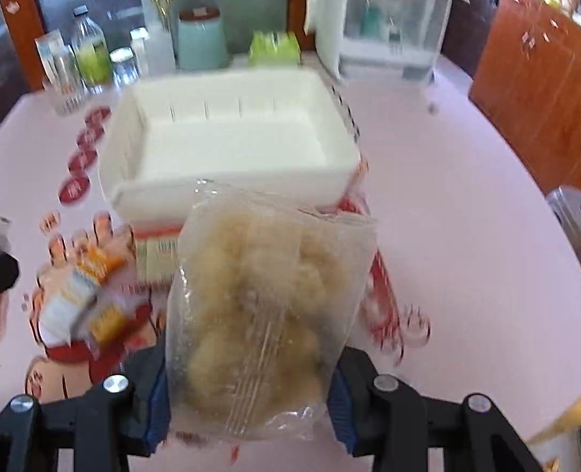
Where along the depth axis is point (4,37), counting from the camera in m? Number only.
1.087
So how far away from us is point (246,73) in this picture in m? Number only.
0.486
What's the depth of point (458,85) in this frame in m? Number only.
2.251
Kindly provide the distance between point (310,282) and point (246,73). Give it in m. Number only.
0.488
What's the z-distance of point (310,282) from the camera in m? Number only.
0.090
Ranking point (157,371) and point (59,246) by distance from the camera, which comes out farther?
point (59,246)
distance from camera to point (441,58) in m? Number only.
2.560
